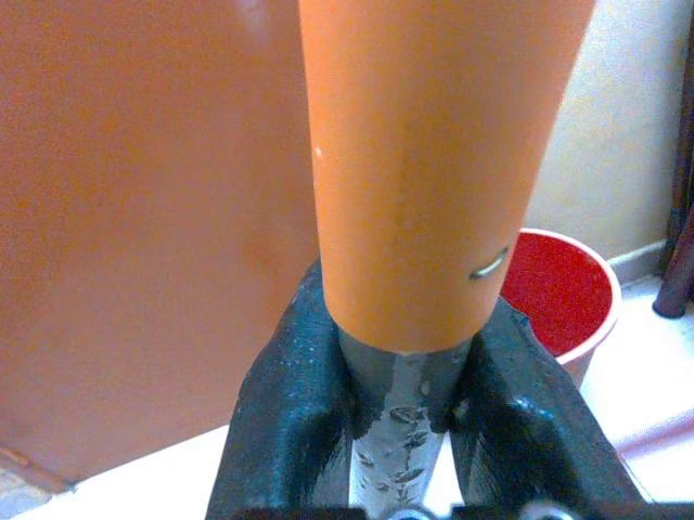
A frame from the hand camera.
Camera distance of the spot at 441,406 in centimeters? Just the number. 7
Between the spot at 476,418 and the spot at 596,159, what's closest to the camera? spot at 476,418
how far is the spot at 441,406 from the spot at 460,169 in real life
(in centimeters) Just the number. 4
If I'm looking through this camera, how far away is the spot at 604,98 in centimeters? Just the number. 70
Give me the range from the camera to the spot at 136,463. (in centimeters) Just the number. 91
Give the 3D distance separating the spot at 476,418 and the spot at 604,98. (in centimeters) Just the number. 80
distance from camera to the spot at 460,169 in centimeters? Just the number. 5
